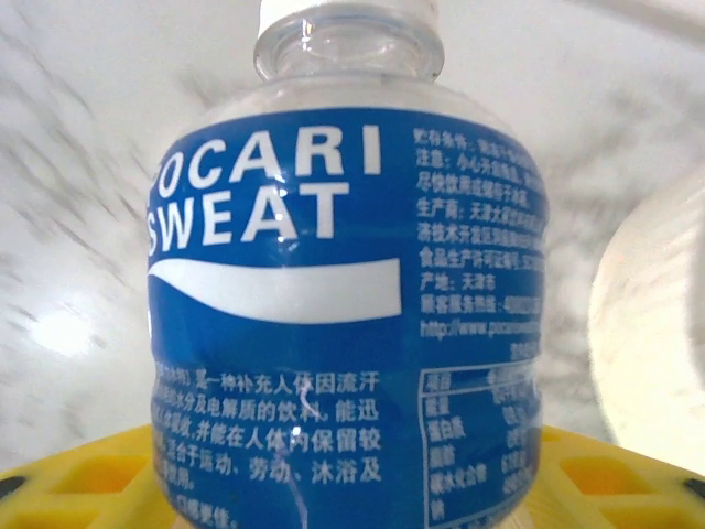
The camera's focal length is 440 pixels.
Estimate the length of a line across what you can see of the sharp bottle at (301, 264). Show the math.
True size ~ 6.2 cm
Opposite edges: (149, 264), (543, 264)
Size in pixels = 543 - 149 = 394 px
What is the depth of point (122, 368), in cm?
20.2
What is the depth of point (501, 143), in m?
0.067
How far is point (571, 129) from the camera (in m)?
0.255
